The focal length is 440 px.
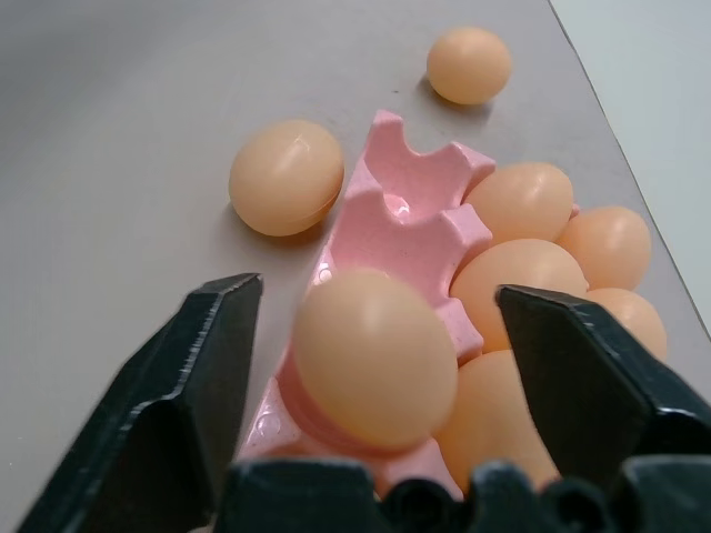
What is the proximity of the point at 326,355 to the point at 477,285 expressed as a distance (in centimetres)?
6.4

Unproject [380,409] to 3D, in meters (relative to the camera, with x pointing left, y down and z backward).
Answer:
(-0.007, 0.035, -0.106)

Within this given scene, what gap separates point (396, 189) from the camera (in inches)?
7.64

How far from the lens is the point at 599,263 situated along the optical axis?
178 millimetres

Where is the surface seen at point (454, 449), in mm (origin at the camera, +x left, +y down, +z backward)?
(-28, 48, -115)

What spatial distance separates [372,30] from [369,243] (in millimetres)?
170

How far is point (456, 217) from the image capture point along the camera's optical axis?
16.4 cm

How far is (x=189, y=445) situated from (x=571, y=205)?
17.5cm

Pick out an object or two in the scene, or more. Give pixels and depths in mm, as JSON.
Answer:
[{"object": "freshly seated egg", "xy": [376, 359], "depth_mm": 108}]

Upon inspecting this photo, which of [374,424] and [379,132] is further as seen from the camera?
[379,132]

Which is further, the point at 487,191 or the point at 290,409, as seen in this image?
the point at 487,191

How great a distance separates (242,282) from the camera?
9.0 cm

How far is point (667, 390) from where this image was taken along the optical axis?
0.197ft

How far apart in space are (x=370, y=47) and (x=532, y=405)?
234 mm

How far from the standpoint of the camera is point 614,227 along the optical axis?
182mm

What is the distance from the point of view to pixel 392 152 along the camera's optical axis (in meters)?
0.192

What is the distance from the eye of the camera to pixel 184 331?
0.222ft

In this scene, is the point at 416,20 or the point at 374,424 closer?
the point at 374,424
